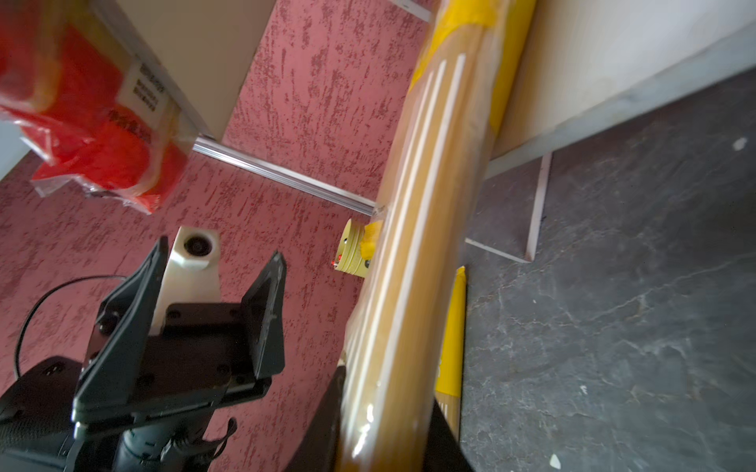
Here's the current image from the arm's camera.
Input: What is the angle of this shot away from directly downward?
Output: ~76°
